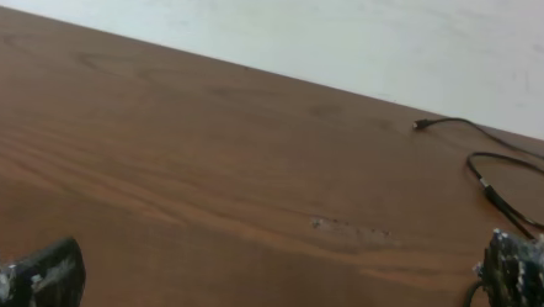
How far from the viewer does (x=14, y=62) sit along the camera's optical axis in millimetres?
498

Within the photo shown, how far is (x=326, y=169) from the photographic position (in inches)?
17.09

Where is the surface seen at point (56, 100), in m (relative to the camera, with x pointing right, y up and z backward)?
(-0.242, 0.060, -0.445)

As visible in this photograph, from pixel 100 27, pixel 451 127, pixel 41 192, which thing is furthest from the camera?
pixel 100 27

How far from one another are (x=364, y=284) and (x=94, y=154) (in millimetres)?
270

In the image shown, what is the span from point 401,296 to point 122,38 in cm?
54.1

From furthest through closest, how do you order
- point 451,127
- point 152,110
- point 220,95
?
point 451,127
point 220,95
point 152,110

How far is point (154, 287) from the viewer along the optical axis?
10.99 inches

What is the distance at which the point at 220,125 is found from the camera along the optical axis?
1.527ft

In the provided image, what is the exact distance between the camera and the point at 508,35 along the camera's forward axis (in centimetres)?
53.6

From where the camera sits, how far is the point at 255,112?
1.659ft

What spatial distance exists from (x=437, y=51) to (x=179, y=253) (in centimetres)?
45.9

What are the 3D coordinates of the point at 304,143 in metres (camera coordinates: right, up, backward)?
(0.038, 0.012, -0.469)

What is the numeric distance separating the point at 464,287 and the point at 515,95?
0.374 m

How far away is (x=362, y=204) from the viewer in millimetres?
395

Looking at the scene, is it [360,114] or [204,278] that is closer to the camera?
[204,278]

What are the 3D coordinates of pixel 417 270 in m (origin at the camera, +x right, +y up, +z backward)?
(0.122, -0.097, -0.336)

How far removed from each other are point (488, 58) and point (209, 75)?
39.8 cm

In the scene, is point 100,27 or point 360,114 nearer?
point 360,114

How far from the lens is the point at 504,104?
0.589m

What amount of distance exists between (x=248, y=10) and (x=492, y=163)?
0.397 m

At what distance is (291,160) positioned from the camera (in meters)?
0.435

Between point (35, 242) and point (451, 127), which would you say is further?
point (451, 127)
